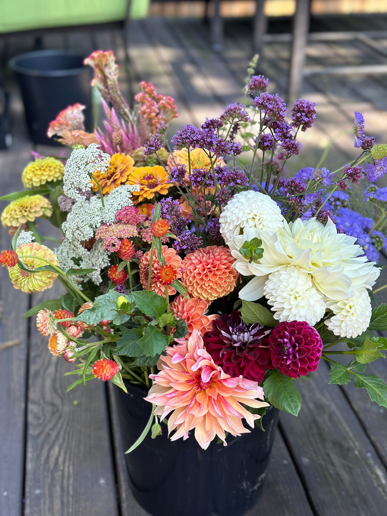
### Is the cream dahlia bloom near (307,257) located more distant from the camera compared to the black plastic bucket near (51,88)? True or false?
false

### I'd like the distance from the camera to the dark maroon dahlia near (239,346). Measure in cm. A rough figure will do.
98 cm

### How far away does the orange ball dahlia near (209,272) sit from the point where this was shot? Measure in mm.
980 mm

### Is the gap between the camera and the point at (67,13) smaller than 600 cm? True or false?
true

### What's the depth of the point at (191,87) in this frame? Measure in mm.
3025 mm

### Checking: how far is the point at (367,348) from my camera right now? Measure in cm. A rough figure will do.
101 cm

